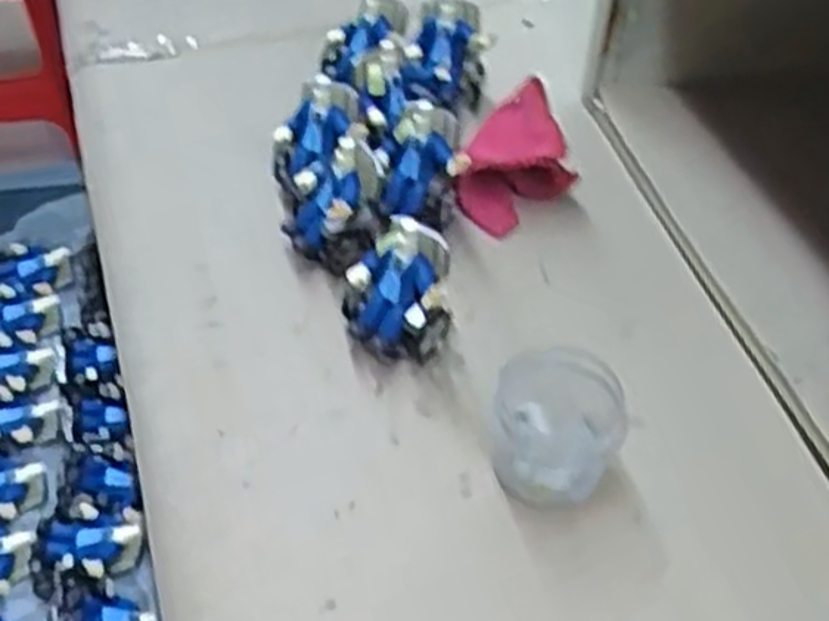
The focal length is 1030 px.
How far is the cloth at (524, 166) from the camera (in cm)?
55.4
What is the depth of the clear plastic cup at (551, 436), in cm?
42.5
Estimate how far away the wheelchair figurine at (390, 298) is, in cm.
47.2
